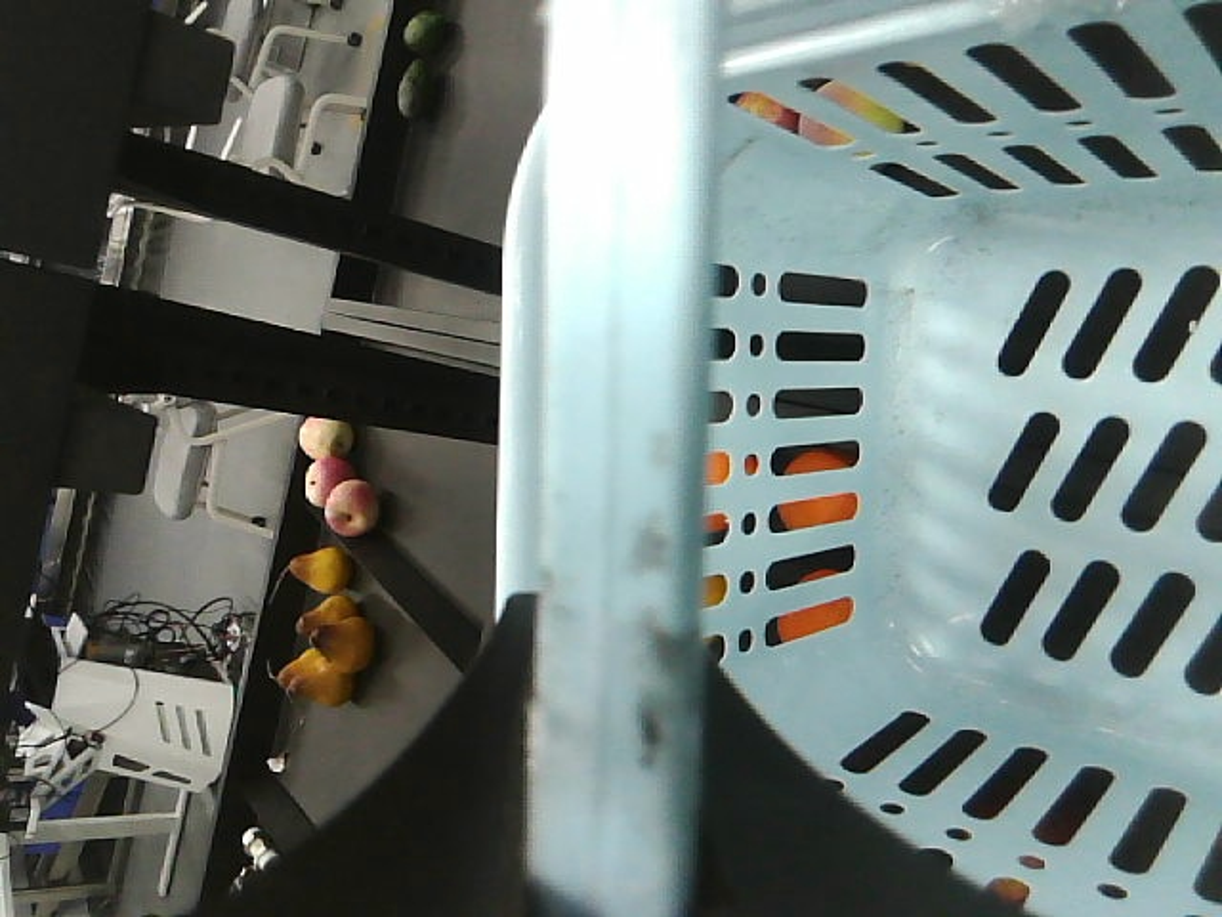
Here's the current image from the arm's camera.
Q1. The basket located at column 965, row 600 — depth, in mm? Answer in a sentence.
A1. The distance from the camera to the basket located at column 965, row 600 is 297mm.

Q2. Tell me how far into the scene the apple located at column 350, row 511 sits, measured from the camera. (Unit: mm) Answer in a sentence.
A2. The z-distance from the camera to the apple located at column 350, row 511 is 1379mm.

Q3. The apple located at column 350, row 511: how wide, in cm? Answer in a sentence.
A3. The estimated width of the apple located at column 350, row 511 is 7.6cm.

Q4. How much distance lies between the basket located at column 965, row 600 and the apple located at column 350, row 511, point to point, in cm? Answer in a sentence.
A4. The basket located at column 965, row 600 and the apple located at column 350, row 511 sit about 118.1cm from each other.

